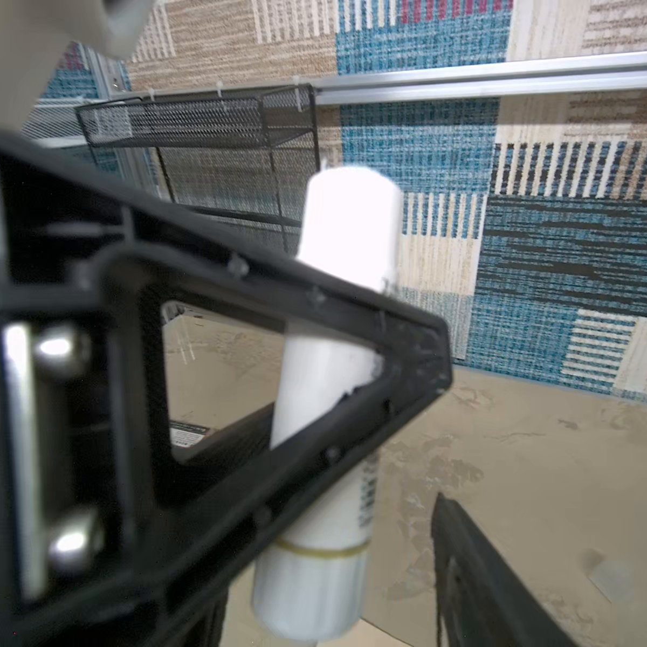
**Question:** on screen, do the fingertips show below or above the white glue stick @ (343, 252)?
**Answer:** below

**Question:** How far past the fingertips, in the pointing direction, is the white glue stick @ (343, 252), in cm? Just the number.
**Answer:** 1.2

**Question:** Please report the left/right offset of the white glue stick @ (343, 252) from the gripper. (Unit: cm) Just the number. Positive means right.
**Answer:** 0.3

